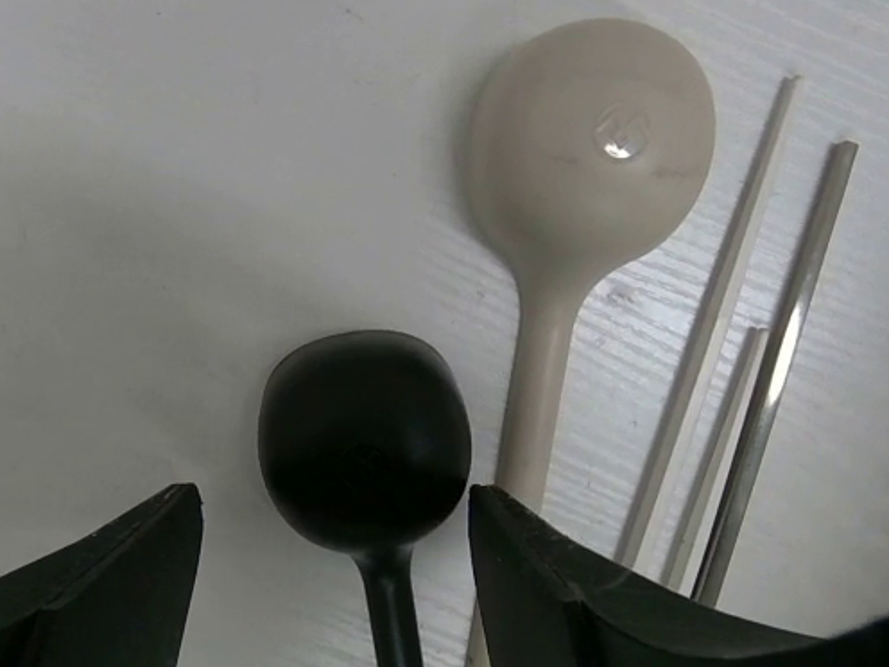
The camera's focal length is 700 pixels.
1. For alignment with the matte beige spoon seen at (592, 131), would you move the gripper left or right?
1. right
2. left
1.
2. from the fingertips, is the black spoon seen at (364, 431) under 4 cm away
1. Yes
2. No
1.
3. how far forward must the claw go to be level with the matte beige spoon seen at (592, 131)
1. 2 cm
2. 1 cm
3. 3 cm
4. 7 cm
3.
